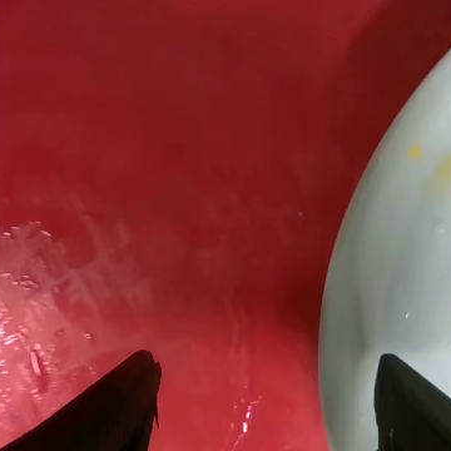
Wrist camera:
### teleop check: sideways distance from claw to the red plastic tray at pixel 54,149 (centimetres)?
6.3 cm left.

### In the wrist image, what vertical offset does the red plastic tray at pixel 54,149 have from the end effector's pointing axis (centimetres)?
4.1 cm up.

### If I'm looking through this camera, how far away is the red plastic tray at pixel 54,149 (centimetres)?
12.1 cm.

